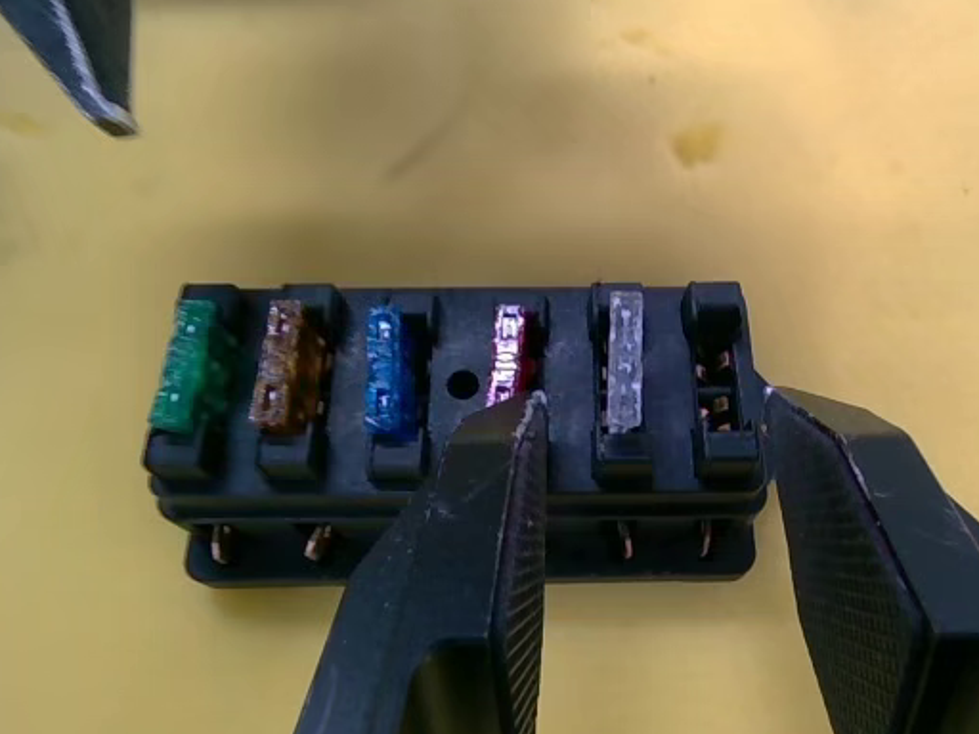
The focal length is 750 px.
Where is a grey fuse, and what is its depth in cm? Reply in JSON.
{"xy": [622, 413], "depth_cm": 10.4}
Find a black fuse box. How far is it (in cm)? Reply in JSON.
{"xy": [656, 499], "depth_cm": 11.0}
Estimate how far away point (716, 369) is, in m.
0.119
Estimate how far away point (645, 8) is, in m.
0.184
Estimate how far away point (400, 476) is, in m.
0.104
